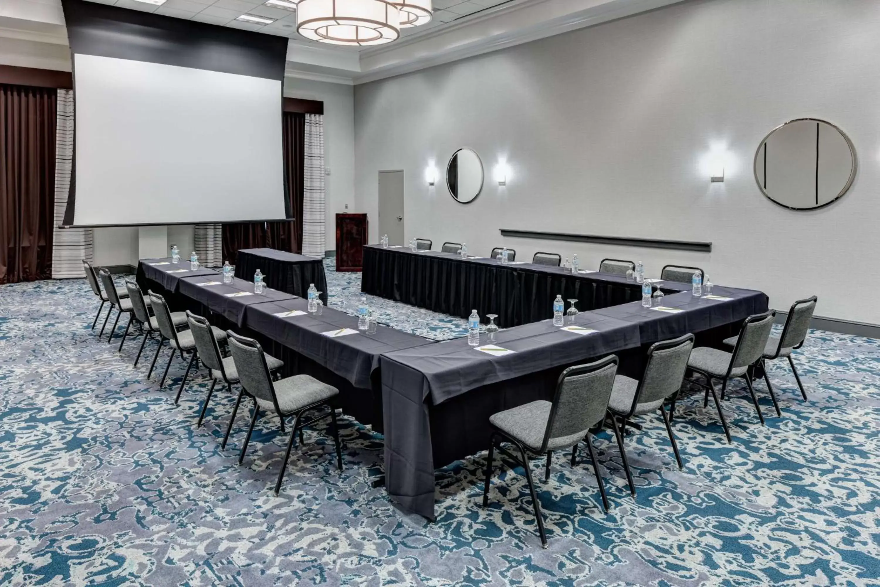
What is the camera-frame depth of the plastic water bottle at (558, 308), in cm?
398.0
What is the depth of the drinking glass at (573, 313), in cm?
410.2
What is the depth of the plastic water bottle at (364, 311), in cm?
389.5
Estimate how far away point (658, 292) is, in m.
4.902
